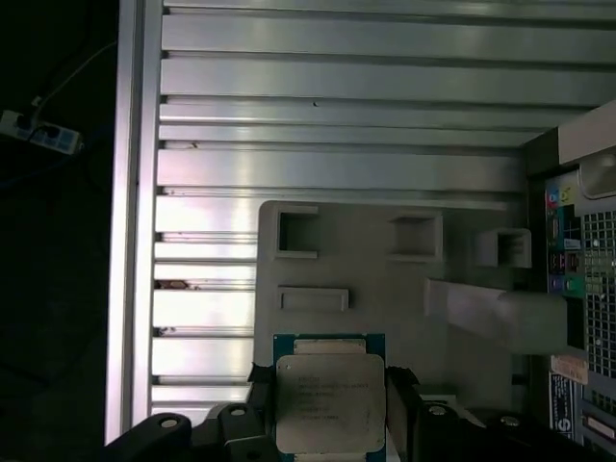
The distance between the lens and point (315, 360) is 14.9 cm.
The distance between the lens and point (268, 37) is 33.3 cm.
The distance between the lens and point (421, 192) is 33.1 cm.
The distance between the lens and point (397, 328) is 31.8 cm.
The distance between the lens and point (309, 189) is 32.8 cm.
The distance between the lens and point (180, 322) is 31.8 cm.
